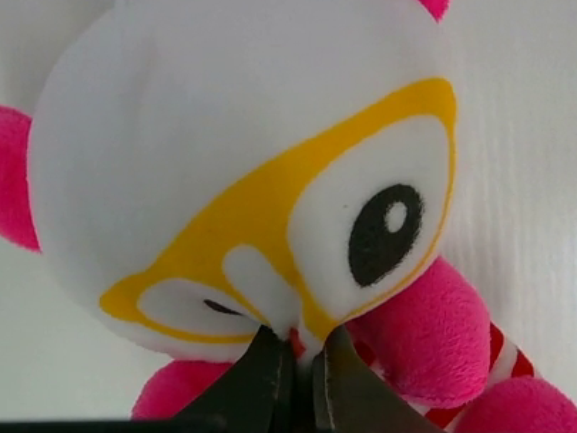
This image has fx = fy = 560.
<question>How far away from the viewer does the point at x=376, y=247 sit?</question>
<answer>4 inches.</answer>
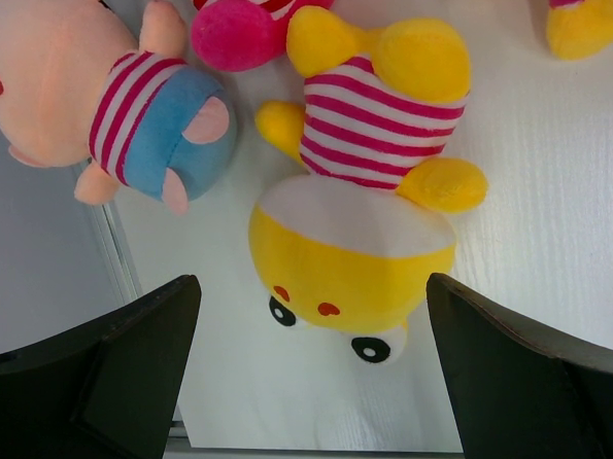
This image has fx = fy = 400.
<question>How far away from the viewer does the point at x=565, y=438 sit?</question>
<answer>3 inches.</answer>
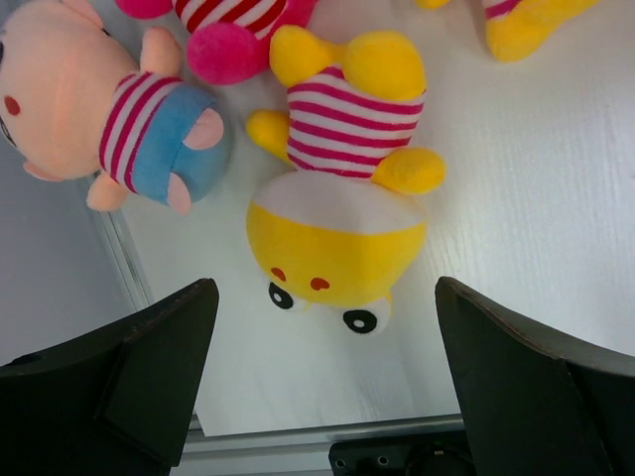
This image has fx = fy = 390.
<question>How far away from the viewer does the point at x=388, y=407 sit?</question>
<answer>13 inches.</answer>
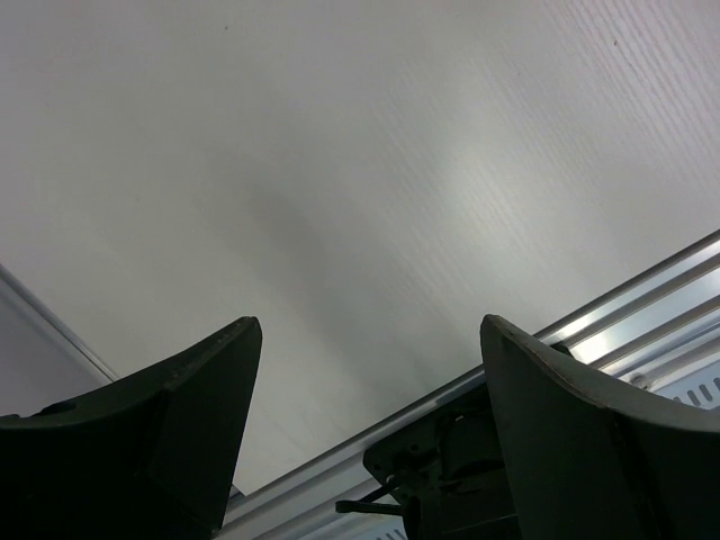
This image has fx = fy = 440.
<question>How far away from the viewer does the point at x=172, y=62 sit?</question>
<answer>11 inches.</answer>
